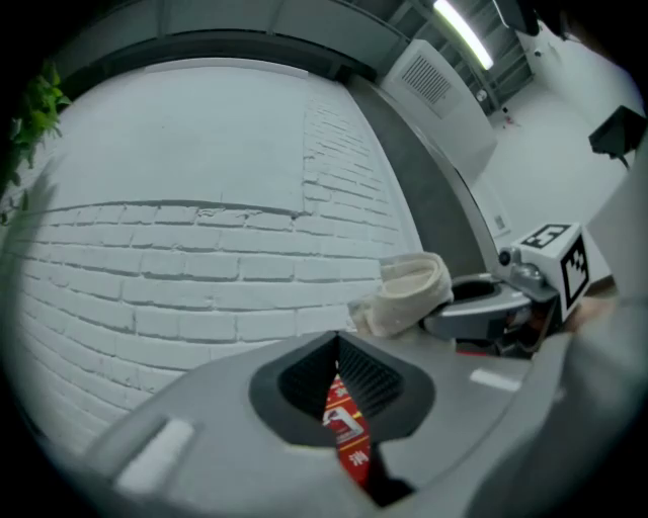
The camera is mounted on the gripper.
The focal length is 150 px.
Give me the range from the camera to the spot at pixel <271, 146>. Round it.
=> 45 centimeters
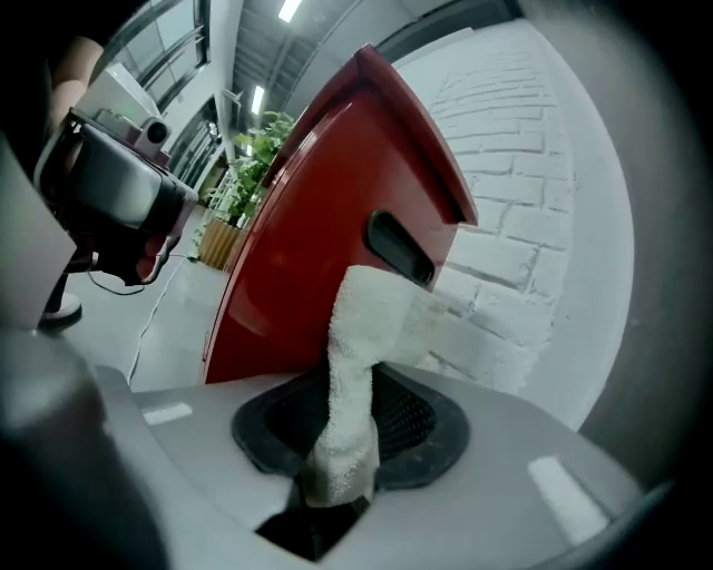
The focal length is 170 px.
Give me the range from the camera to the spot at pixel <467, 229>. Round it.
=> 23 centimeters
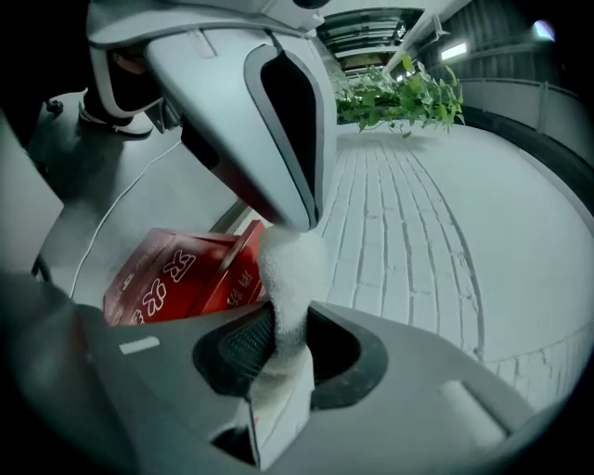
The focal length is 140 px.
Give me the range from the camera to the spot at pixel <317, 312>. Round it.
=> 8 centimeters
